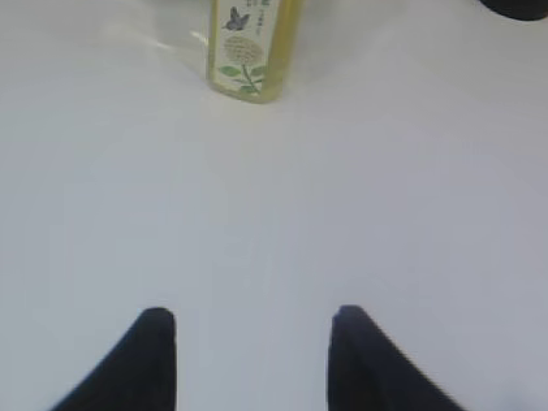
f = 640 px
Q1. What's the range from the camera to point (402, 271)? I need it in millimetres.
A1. Point (402, 271) sits about 422 millimetres away.

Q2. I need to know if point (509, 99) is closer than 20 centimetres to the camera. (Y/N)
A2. N.

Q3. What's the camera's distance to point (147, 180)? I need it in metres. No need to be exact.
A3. The camera is 0.44 metres from point (147, 180).

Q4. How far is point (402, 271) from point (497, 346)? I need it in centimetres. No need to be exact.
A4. Just about 7 centimetres.

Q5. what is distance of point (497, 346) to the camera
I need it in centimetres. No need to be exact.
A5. Its depth is about 40 centimetres.

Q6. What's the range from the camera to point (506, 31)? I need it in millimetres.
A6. Approximately 589 millimetres.

